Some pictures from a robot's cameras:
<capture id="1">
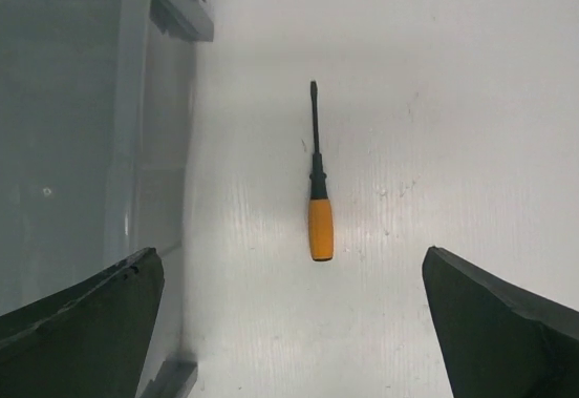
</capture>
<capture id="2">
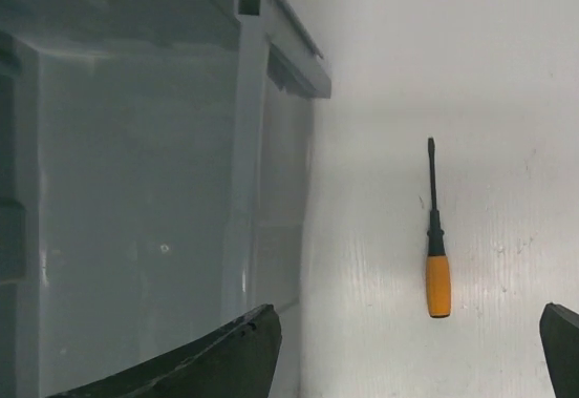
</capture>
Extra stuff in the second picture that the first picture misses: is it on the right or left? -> left
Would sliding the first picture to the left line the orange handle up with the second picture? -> no
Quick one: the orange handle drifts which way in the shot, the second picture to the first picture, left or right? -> left
